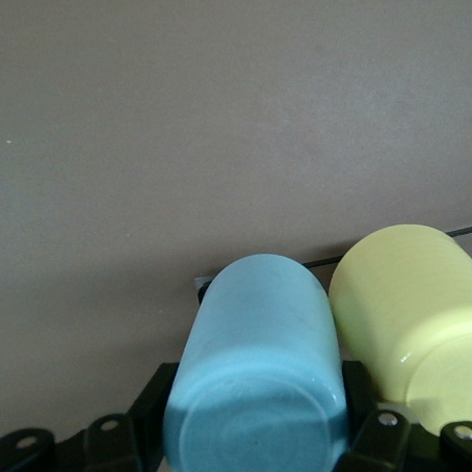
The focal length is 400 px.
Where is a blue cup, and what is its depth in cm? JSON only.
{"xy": [259, 364], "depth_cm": 12.3}
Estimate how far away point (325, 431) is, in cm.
12.4
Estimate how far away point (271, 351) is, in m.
0.126
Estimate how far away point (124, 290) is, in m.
0.282
